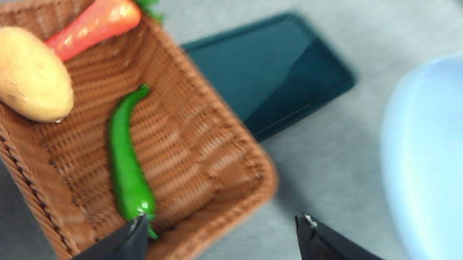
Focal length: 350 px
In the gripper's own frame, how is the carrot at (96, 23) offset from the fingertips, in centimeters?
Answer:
12.7 cm to the left; 7.3 cm up; 26.0 cm forward.
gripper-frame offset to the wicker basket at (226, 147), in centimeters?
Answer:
0.2 cm to the right; 4.3 cm down; 21.4 cm forward.
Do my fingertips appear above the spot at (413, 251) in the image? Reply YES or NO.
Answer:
YES.
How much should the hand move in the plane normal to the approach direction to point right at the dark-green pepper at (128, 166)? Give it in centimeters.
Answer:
8.6 cm to the left; 4.8 cm down.
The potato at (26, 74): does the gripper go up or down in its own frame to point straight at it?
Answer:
Up.
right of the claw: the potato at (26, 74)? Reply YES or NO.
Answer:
NO.
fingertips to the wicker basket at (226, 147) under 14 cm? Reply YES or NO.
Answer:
NO.
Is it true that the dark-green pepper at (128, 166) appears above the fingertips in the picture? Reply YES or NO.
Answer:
YES.
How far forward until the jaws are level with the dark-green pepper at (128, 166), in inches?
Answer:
6.9 in.
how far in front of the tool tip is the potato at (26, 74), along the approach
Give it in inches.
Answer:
7.0 in.
